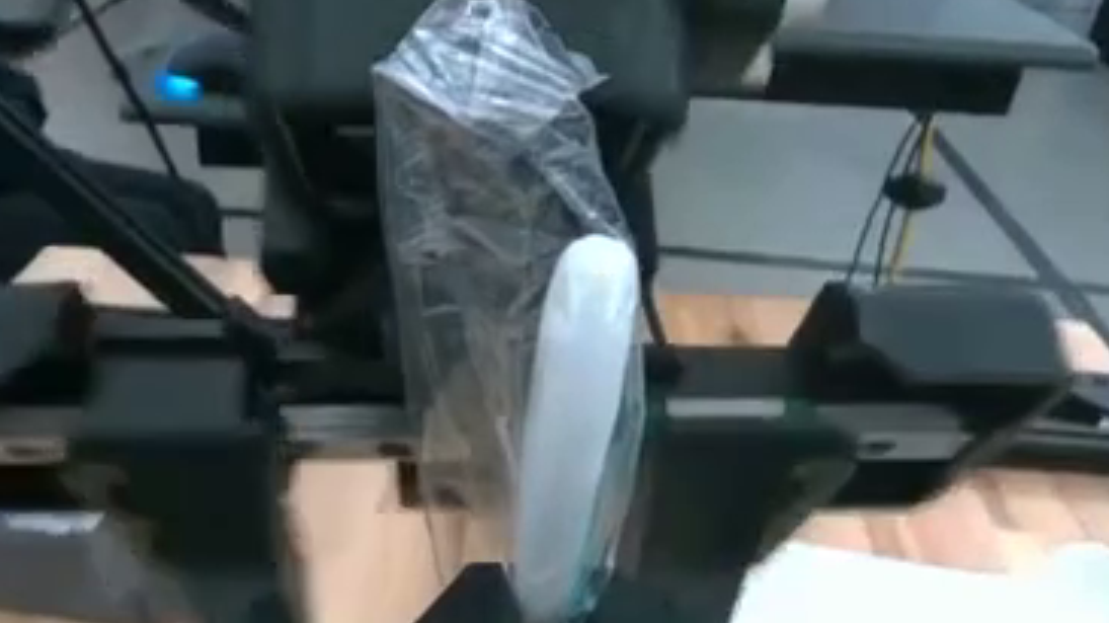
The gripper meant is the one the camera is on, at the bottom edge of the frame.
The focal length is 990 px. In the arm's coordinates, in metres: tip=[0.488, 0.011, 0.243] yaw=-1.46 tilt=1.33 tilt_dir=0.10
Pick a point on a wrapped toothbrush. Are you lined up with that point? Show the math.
Wrapped toothbrush: at (551, 490)
Where the gripper would land if lowered vertically: (559, 602)
Offset right in the picture ≈ -0.003 m
Offset up in the picture ≈ -0.004 m
Picture right, in the arm's axes = (cos(yaw), sin(yaw)) = (cos(-1.46), sin(-1.46)) = (0.111, -0.994)
Picture up, in the arm's axes = (-sin(yaw), cos(yaw)) = (0.994, 0.111)
Move = offset right · picture right + offset up · picture up = -0.003 · (0.111, -0.994) + (-0.004) · (0.994, 0.111) = (-0.004, 0.003) m
Target = tip + move = (0.488, 0.011) + (-0.004, 0.003) = (0.484, 0.014) m
Distance to move = √((-0.004)² + 0.003²) = 0.005 m
Lined up (within 0.02 m)? 0.005 < 0.02, so yes
